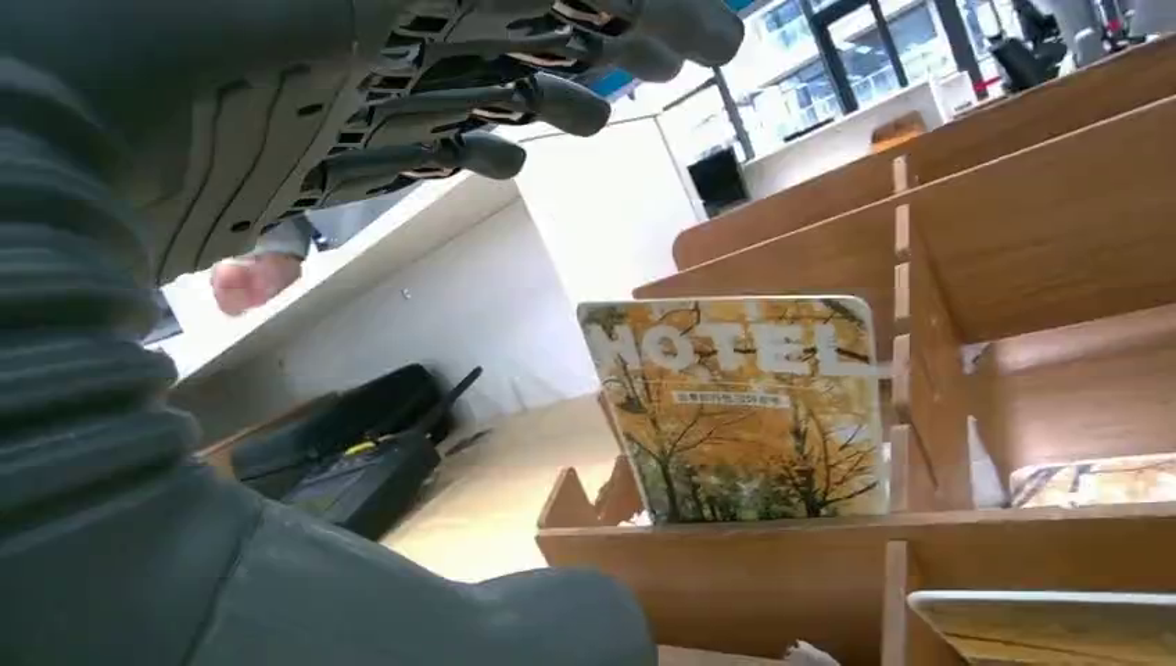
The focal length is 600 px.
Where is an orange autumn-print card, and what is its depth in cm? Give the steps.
Pixel: (737, 375)
Opposite edges: (613, 413), (877, 403)
Apparent span = sqrt((877 - 613)**2 + (413 - 403)**2) = 264 px
True span ~ 5.6 cm
Depth = focal length * true span / apparent span = 600 * 5.6 / 264 = 12.7 cm
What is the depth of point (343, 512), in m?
0.425
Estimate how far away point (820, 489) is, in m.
0.124
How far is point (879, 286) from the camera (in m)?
0.188
